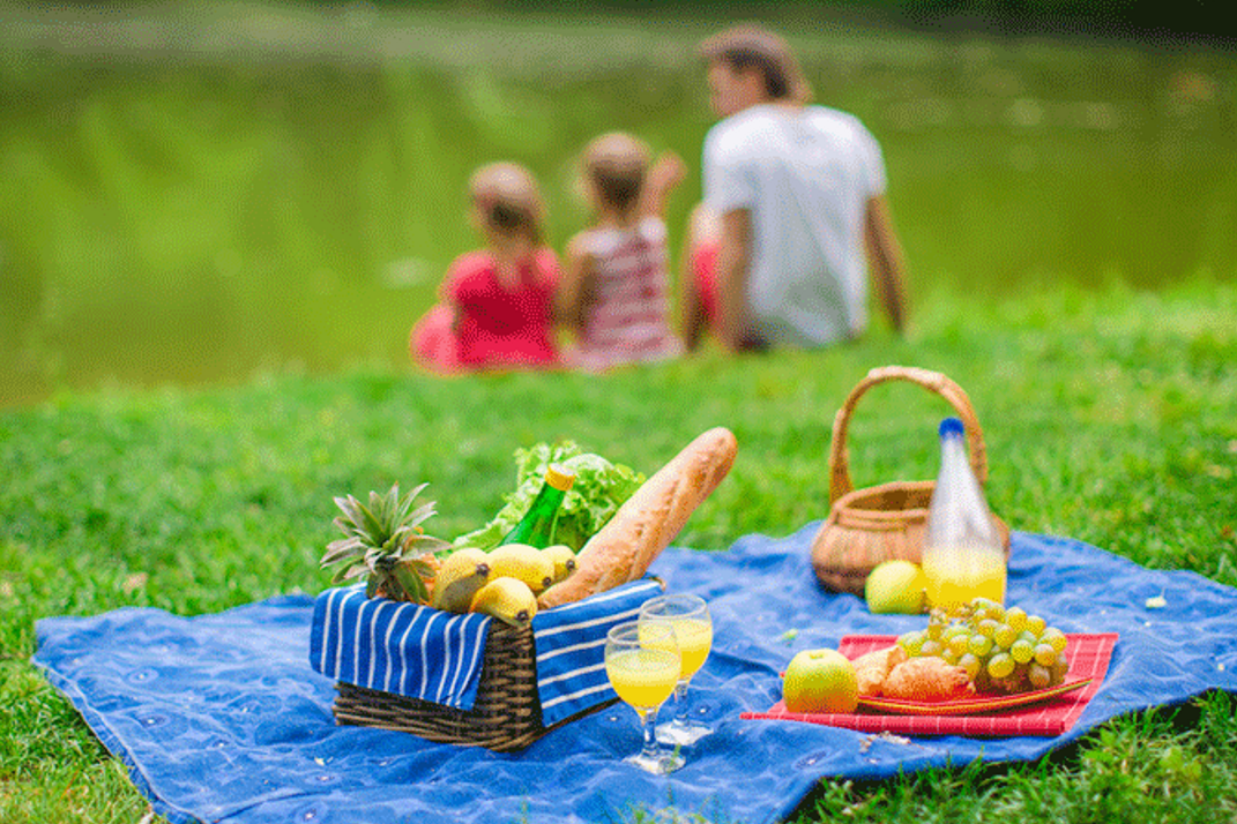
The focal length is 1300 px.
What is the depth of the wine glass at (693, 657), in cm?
285.7
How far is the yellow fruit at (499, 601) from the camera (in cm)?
296.3
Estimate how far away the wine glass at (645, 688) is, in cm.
278.5
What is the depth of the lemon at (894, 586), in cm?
362.9
